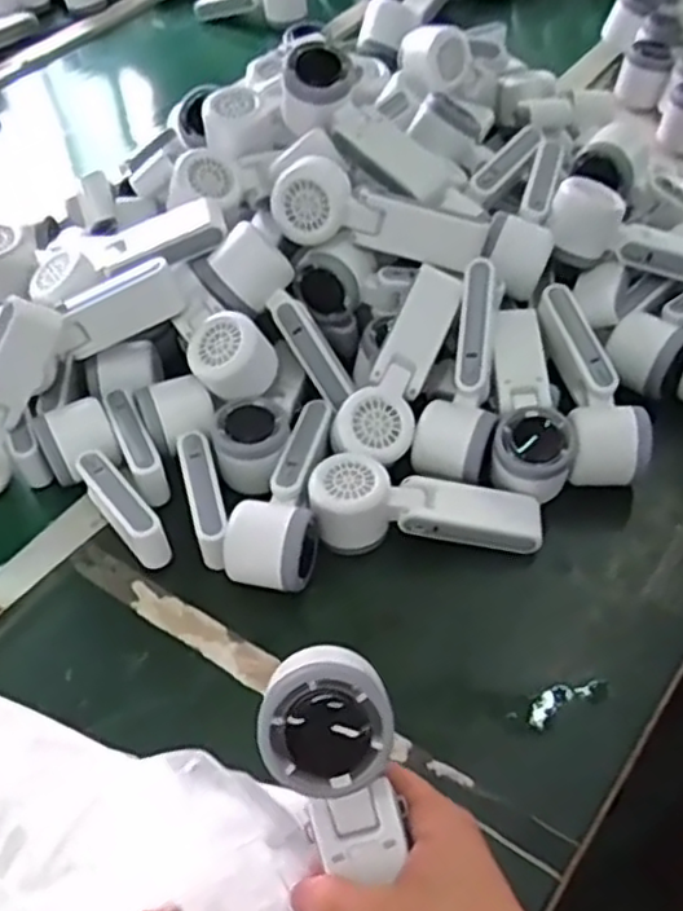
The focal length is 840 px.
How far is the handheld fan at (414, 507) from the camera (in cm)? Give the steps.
Edges: (309, 505), (540, 505)
Real span ≈ 16.6 cm
Span in the image = 540 - 309 = 231 px
Depth = focal length × real span / span in the image = 840 × 16.6 / 231 = 60.4 cm
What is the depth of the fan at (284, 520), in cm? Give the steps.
Edges: (309, 402), (288, 593)
Real span ≈ 14.1 cm
Span in the image = √((309 - 288)² + (593 - 402)²) = 192 px
Depth = focal length × real span / span in the image = 840 × 14.1 / 192 = 61.7 cm
